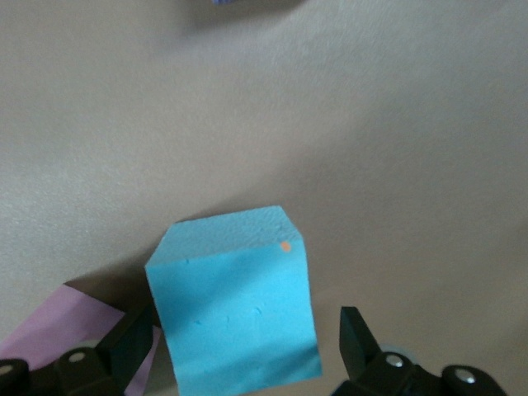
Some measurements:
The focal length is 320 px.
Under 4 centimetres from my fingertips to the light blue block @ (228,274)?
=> No.
